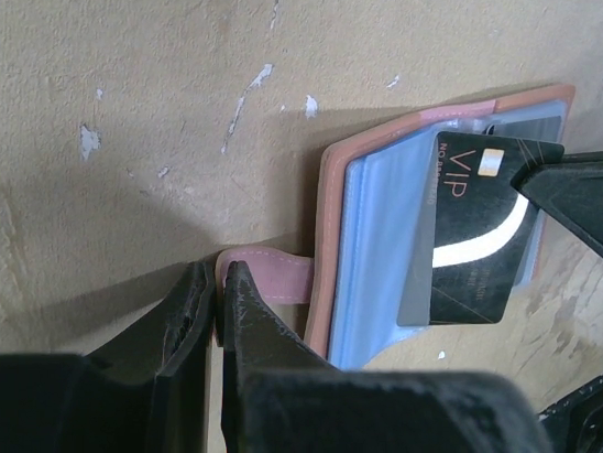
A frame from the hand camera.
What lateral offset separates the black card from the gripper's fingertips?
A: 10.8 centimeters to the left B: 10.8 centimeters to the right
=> B: 10.8 centimeters to the right
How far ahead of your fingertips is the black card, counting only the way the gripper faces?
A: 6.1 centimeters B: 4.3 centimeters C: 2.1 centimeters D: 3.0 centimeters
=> B: 4.3 centimeters
